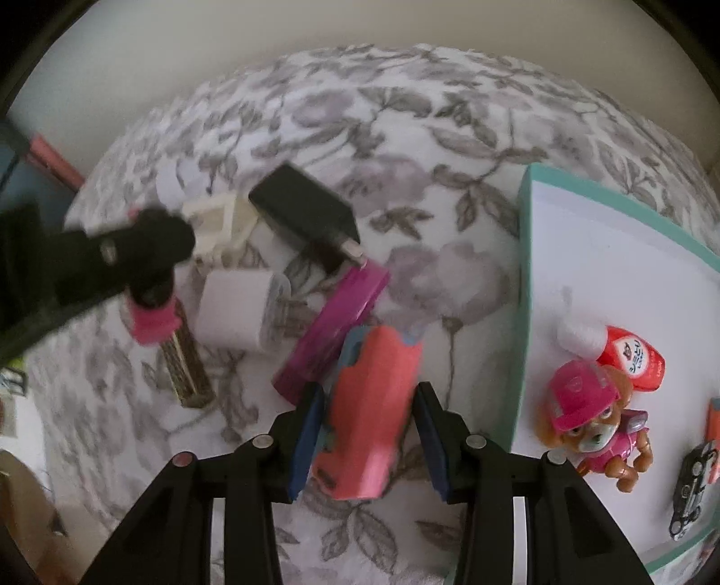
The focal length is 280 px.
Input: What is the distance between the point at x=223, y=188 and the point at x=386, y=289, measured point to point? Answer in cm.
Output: It comes to 16.2 centimetres.
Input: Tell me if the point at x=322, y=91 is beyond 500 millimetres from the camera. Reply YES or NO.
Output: NO
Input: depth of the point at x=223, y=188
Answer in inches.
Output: Close to 7.3 inches.
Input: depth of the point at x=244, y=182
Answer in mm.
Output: About 183 millimetres from the camera.
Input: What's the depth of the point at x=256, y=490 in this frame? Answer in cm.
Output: It's roughly 5.7 centimetres from the lens.
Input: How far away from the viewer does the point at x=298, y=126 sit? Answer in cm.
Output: I'd say 18.9 centimetres.
